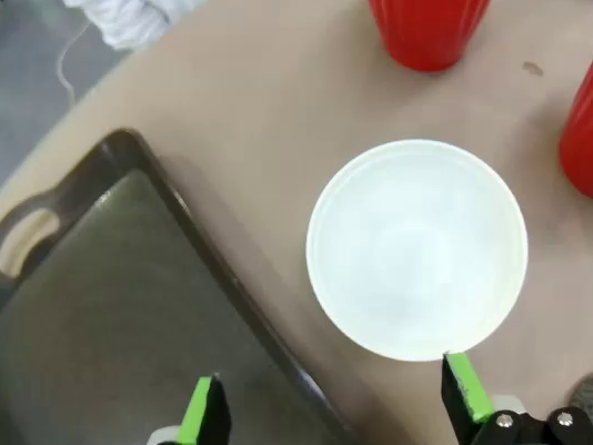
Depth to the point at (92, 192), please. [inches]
11.4 inches

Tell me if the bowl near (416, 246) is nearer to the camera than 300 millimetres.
yes

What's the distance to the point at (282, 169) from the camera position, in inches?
10.5 inches

